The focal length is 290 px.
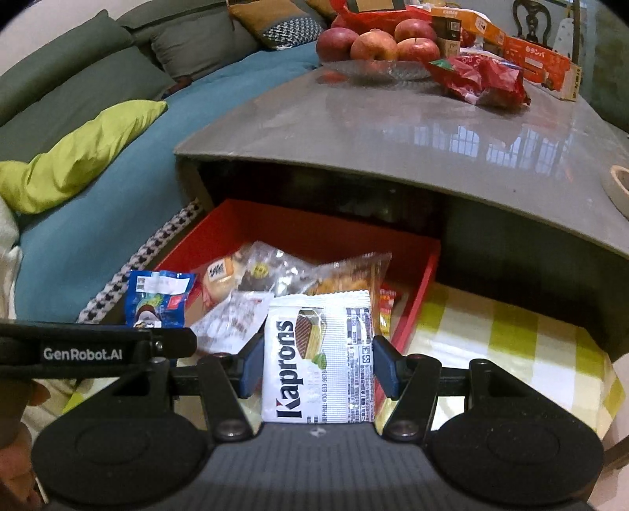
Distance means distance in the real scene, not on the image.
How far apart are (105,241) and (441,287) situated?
412 mm

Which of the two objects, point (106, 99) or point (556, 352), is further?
point (106, 99)

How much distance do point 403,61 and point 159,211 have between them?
42.7cm

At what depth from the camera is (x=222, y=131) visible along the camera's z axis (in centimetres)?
35.4

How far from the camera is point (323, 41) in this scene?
40.1cm

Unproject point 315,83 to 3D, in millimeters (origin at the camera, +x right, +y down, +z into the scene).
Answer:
(-1, -348, 457)

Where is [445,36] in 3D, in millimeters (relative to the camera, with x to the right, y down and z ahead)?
(241, -445, 374)

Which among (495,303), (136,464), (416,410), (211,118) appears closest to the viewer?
(136,464)

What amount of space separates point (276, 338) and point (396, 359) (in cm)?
6.0

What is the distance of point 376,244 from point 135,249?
1.006 ft

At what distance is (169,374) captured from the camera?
0.079 metres

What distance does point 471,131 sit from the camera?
0.861 feet

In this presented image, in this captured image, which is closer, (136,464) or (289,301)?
(136,464)

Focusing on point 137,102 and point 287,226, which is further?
point 137,102

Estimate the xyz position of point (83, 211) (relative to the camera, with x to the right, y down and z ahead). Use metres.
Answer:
(-0.310, -0.083, 0.293)

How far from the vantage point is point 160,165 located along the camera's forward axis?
0.353 meters

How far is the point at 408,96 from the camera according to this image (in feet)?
1.171

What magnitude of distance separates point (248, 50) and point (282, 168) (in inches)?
44.98

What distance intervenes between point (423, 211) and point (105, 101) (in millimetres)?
1008

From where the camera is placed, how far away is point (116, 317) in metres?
0.335

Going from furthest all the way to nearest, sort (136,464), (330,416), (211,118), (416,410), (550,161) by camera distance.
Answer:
1. (211,118)
2. (550,161)
3. (330,416)
4. (416,410)
5. (136,464)

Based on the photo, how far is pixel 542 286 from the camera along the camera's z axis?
0.758 ft

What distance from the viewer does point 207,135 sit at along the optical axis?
0.354 meters
